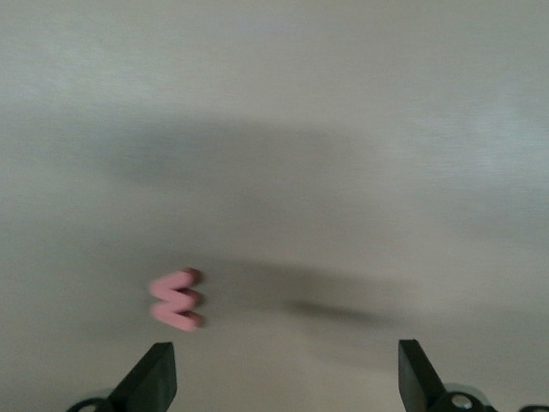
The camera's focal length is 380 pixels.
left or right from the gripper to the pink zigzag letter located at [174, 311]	left
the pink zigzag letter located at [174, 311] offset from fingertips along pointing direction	0.055 meters
